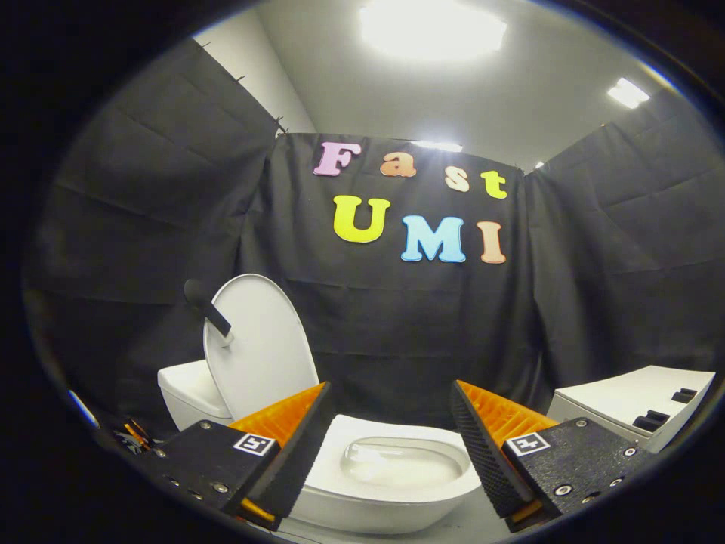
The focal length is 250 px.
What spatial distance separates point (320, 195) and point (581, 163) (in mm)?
1687

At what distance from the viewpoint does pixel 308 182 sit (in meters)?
1.37

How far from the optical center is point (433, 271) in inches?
51.41

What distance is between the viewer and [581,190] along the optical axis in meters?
0.96

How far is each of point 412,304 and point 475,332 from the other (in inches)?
15.78

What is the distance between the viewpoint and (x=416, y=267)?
1.31 meters

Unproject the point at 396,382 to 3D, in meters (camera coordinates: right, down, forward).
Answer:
(0.158, 0.645, 1.136)

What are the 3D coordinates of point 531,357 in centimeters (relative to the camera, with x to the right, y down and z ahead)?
(92.9, 54.9, 107.4)

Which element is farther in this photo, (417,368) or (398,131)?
(398,131)

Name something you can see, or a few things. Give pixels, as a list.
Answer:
- tank [191,393]
- toilet bowl [393,483]
- toilet lid [264,344]
- dark handle [207,306]

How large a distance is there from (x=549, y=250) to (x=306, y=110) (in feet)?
12.01

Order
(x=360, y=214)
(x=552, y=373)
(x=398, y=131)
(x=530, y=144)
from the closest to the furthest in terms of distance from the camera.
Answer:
(x=552, y=373) < (x=360, y=214) < (x=530, y=144) < (x=398, y=131)

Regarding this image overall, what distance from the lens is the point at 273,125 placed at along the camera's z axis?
143.9 cm

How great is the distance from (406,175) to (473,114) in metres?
2.00

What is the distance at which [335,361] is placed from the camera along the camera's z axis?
1.15m

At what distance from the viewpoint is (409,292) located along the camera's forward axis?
1271 mm

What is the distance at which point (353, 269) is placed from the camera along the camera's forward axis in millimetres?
1291

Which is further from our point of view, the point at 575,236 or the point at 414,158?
the point at 414,158
